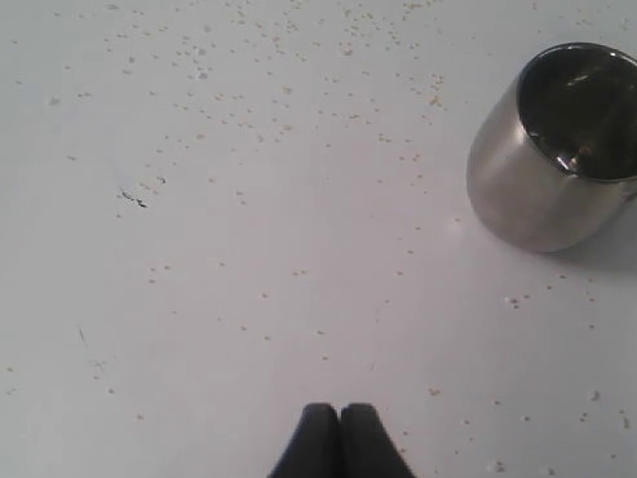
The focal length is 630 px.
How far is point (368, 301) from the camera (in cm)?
29.3
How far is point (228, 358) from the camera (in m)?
0.28
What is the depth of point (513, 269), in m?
0.31
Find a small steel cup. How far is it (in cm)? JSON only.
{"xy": [579, 135], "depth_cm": 29.5}
